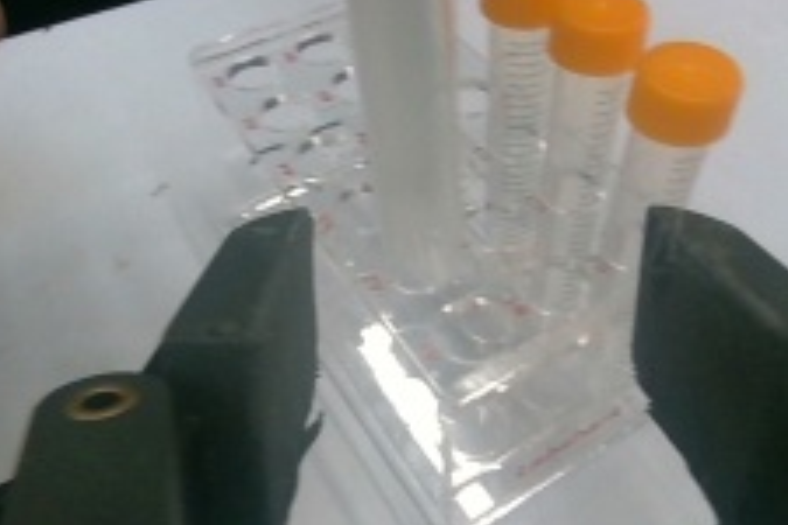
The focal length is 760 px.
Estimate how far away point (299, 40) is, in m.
0.249
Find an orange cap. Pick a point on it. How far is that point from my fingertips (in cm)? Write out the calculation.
Where the fingertips would meet: at (483, 320), depth ≈ 11.2 cm
Orange cap: at (688, 75), depth ≈ 14.6 cm
Forward = object depth − fingertip depth = 14.6 − 11.2 = 3.4 cm
Right of the fingertips ≈ 4.2 cm
Down from the fingertips ≈ -4.5 cm
Total distance = √(forward² + right² + down²) = √(3.4² + 4.2² + (-4.5)²) = 7.0 cm
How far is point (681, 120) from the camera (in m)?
0.146
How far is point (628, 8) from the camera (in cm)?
16.0
